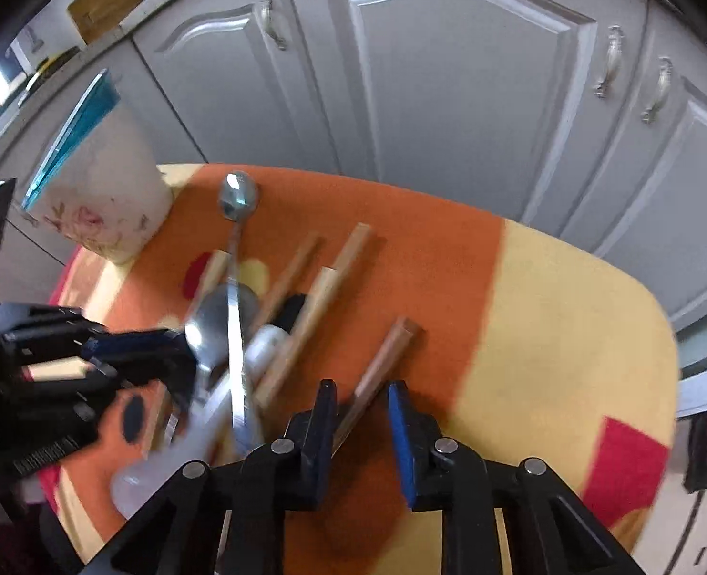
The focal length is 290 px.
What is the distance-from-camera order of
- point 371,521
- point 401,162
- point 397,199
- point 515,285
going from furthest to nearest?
point 401,162 → point 397,199 → point 515,285 → point 371,521

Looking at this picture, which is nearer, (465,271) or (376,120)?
(465,271)

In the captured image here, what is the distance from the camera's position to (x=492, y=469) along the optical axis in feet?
0.216

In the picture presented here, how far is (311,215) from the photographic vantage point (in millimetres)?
181

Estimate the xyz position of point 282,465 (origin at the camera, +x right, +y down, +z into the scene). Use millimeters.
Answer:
(-20, 48, 68)

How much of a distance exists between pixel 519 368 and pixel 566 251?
8.0cm

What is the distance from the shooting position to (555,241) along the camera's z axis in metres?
0.145

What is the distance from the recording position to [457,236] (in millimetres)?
156

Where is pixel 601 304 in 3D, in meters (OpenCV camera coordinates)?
(0.141, 0.005, 0.123)

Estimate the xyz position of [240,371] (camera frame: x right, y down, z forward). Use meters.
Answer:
(-0.054, 0.039, 0.128)

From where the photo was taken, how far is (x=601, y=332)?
4.59 inches

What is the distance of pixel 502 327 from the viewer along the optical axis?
130 millimetres

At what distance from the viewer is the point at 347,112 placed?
437 millimetres

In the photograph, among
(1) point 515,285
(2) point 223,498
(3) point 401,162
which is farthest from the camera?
(3) point 401,162

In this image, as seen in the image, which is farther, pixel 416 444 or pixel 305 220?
pixel 305 220

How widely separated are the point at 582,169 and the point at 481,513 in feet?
1.498

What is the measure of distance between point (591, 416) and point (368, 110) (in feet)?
1.583

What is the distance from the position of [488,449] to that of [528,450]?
2.1cm

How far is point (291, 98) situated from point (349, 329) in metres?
0.485

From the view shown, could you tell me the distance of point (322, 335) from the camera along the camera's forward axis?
0.470 ft

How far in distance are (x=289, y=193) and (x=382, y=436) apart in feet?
0.532

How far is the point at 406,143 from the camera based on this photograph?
44.5cm

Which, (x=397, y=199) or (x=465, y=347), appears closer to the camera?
(x=465, y=347)
